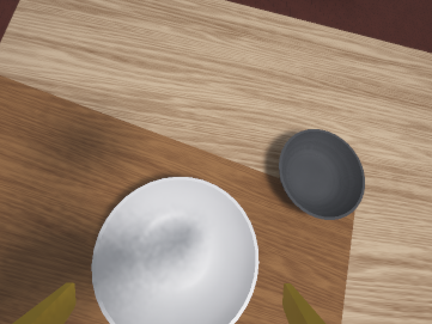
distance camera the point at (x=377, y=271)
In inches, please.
~11.0 in
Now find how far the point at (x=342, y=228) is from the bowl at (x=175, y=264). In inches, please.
~7.5 in
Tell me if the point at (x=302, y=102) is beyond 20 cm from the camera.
yes
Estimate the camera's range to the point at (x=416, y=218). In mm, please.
~309 mm
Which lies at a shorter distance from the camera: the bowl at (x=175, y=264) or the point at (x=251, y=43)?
the bowl at (x=175, y=264)
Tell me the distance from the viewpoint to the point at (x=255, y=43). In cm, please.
~34.5 cm
